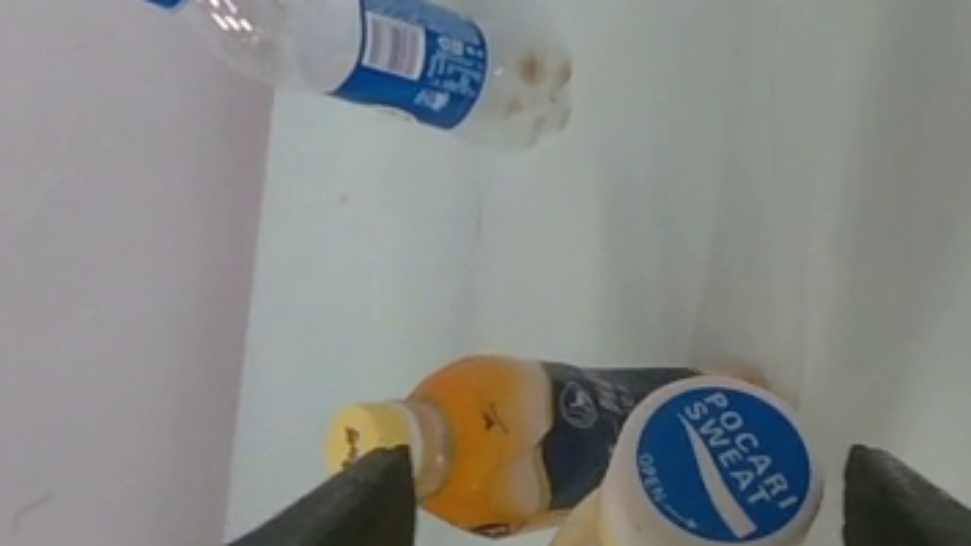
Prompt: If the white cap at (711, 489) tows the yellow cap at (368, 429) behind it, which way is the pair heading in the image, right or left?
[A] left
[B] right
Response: [B]

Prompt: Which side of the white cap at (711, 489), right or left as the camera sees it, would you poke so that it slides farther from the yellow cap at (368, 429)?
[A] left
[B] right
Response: [A]

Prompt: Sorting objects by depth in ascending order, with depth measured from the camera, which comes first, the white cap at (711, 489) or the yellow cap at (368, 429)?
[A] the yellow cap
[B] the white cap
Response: [B]

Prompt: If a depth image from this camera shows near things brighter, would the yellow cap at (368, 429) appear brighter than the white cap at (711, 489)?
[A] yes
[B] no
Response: [B]

